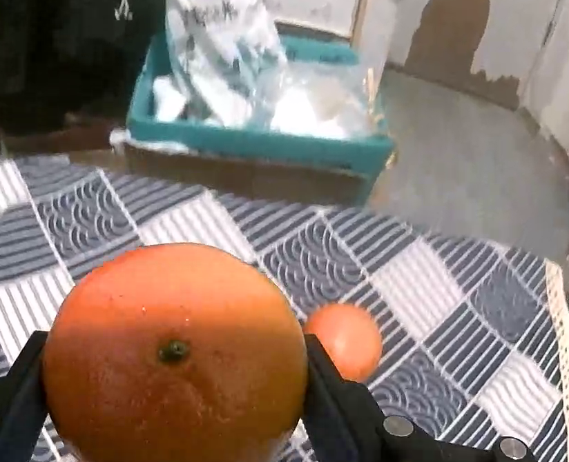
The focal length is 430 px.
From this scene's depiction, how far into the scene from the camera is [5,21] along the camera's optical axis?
18.26 inches

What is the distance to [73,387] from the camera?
7.7cm

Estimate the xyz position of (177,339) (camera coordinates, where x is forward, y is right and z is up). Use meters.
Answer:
(0.081, -0.021, -0.022)

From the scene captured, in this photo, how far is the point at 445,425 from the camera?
306 millimetres

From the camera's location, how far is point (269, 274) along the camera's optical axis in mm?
365

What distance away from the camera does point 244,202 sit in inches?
15.10

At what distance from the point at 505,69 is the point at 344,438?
1889 millimetres

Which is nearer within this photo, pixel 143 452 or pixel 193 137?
pixel 143 452

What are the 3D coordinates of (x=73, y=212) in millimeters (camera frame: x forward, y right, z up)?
(346, -186, 17)

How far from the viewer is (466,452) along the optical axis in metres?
0.08

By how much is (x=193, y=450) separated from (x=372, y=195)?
1.04 m

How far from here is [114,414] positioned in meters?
0.07

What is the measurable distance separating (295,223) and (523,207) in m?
1.11

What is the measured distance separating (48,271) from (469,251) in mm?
394

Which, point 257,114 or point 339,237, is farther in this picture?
point 257,114

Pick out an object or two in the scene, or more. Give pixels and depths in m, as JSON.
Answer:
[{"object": "large orange grapefruit", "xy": [174, 366], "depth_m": 0.078}]

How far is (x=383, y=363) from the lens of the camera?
339 millimetres

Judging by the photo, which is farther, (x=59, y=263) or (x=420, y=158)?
(x=420, y=158)
